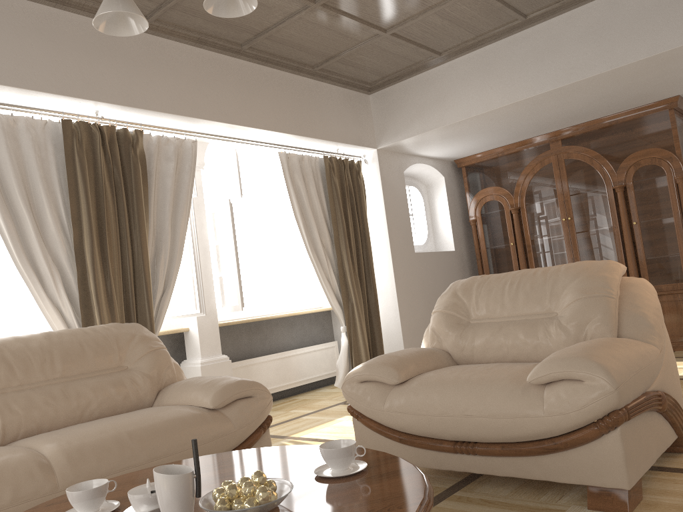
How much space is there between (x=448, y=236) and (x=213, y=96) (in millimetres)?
3340

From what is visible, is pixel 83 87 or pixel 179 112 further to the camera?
pixel 179 112

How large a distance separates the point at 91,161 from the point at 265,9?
156cm

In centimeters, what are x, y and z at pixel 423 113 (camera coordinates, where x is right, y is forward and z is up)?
(77, 551, 133)

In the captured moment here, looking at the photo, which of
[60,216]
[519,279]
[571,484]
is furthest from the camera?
[60,216]

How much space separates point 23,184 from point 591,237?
16.5 ft

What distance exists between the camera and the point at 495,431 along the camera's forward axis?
7.64 ft

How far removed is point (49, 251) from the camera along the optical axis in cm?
359

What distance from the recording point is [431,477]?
272 centimetres

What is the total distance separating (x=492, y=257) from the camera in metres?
6.67

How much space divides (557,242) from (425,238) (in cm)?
141

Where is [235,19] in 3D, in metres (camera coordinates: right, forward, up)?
(-0.74, 4.14, 1.66)

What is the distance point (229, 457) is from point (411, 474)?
28.1 inches

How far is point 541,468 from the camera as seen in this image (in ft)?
7.41

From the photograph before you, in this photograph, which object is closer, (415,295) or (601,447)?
(601,447)

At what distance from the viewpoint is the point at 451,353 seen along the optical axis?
10.1 feet

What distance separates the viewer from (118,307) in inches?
148

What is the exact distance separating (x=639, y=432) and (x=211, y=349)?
3.32 metres

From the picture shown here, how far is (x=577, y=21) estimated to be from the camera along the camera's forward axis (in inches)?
180

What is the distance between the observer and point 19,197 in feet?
11.3

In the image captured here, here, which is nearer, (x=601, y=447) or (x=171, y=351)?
(x=601, y=447)

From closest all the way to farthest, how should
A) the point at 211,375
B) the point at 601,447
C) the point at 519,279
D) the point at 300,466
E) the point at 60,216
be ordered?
the point at 300,466, the point at 601,447, the point at 519,279, the point at 60,216, the point at 211,375

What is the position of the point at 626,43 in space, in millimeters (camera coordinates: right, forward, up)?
(2090, 4335, 1562)
